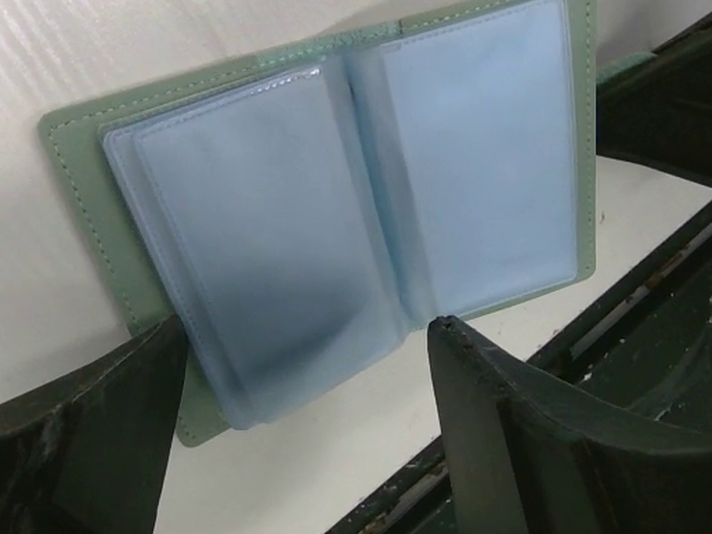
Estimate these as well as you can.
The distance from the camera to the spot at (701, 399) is 0.31 m.
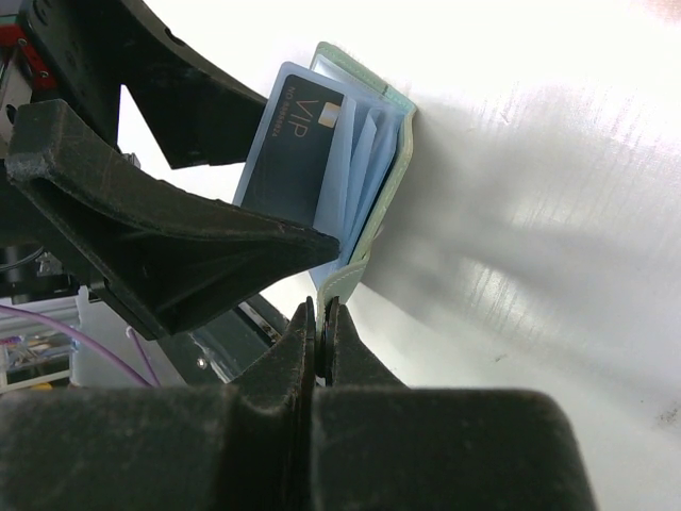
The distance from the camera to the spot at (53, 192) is 0.10 m.
